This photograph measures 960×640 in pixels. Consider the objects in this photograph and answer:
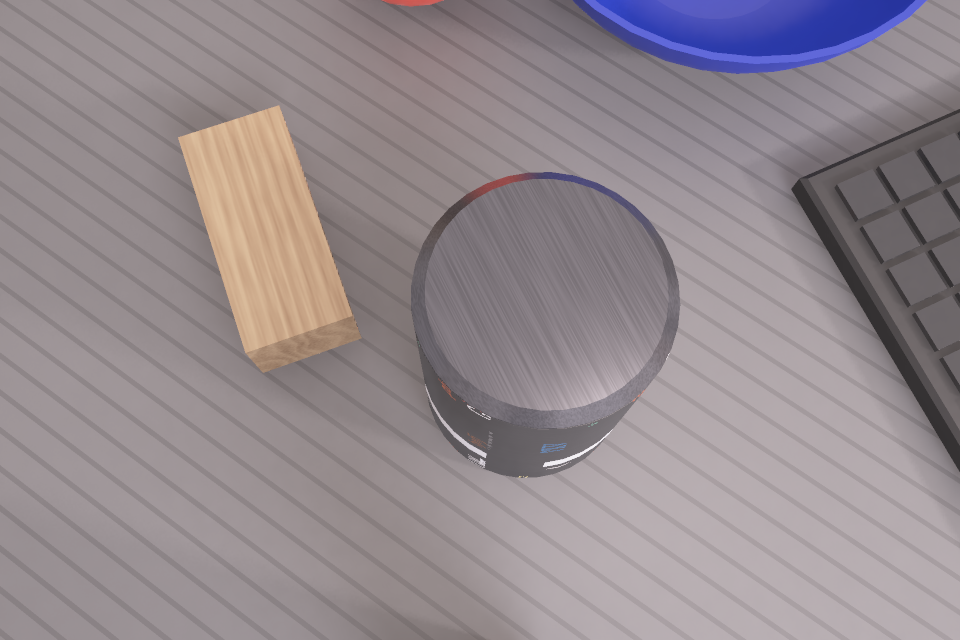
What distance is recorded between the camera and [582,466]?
35.4 cm

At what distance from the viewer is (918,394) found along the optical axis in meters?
0.358

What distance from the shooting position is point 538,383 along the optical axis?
0.250 metres

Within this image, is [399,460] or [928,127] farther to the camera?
[928,127]

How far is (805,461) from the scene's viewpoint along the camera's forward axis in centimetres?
35.6

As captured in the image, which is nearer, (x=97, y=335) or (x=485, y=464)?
(x=485, y=464)

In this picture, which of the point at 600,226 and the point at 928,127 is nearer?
the point at 600,226

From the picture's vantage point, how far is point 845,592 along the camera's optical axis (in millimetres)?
342

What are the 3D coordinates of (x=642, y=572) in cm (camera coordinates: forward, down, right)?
(34.4, 9.1, 5.9)

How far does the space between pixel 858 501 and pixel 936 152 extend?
0.140 metres

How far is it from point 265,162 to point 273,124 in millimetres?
16

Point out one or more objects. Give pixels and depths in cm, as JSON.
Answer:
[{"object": "block", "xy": [268, 240], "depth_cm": 34.6}]

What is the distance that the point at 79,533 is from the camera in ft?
1.132

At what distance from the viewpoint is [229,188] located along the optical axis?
13.86 inches

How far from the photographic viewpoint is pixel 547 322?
25.5 cm

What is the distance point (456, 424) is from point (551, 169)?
136 mm

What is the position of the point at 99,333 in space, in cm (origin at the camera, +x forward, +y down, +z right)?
(36.7, 0.5, -14.6)

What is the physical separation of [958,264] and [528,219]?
194mm
